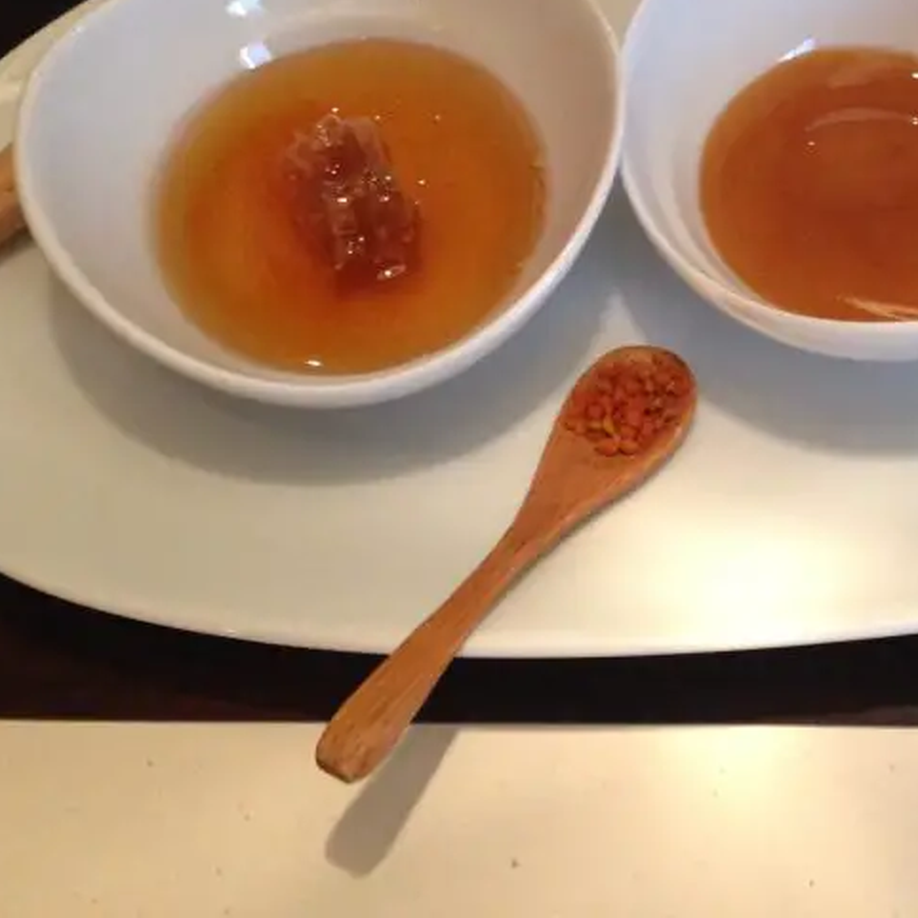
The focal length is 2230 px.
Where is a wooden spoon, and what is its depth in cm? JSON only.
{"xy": [538, 528], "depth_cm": 37.7}
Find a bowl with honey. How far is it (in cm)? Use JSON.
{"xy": [320, 160], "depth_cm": 41.0}
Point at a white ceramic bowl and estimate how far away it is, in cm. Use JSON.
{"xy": [256, 21], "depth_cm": 43.6}
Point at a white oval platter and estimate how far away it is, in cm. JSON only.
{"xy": [770, 437], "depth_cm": 39.6}
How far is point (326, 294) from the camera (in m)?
0.405
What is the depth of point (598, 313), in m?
0.412
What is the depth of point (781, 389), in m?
0.402
